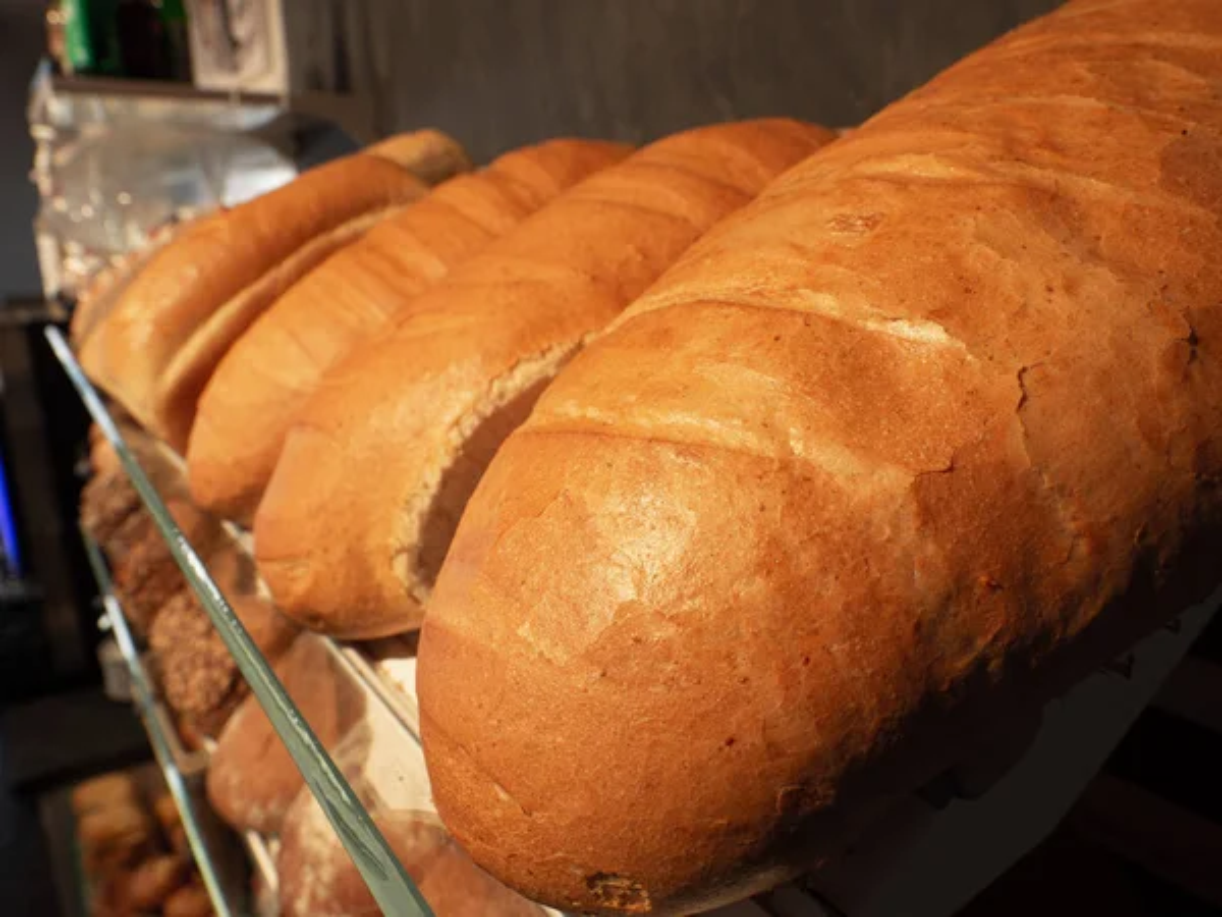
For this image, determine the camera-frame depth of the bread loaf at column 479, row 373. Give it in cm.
38.2

